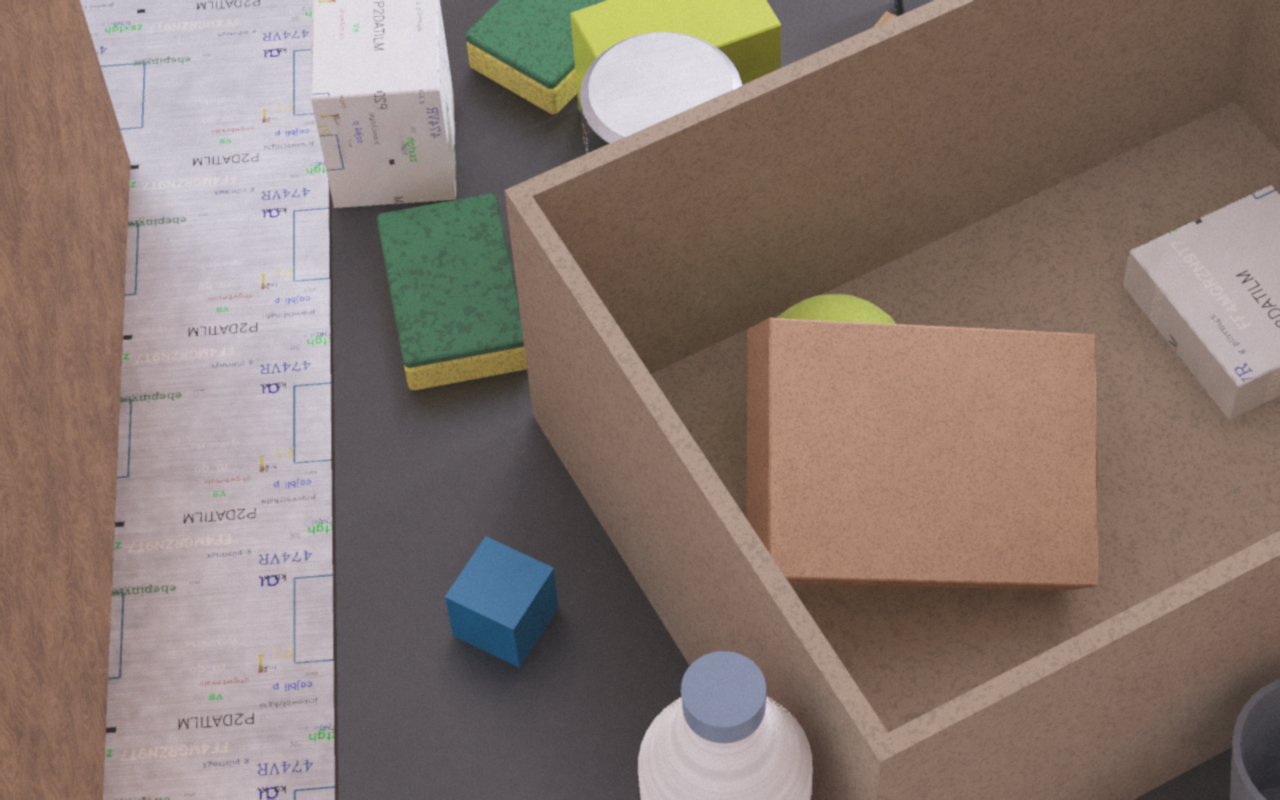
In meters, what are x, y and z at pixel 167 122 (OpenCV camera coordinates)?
(-0.399, -0.234, 2.228)

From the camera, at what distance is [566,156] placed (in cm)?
132.3

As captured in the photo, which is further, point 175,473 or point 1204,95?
point 175,473

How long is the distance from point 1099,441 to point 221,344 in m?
1.040

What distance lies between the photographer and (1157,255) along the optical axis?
123.6 cm

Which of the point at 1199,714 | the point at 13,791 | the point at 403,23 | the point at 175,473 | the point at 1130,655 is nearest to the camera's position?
the point at 1130,655

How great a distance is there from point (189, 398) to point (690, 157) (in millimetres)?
1019

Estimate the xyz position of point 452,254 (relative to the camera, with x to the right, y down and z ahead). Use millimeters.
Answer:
(-89, -69, 1259)

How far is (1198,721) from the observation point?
108.3 cm

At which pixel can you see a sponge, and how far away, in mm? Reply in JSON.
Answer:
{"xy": [452, 291], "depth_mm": 1247}

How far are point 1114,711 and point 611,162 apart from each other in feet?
1.001

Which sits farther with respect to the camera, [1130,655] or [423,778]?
[423,778]

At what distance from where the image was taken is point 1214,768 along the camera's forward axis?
1124 millimetres

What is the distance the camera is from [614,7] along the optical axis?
1.279 metres

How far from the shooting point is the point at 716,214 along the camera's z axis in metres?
1.170

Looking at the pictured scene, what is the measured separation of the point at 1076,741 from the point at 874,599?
0.537ft

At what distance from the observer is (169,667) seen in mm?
1938

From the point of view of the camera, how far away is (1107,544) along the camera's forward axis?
1.183m
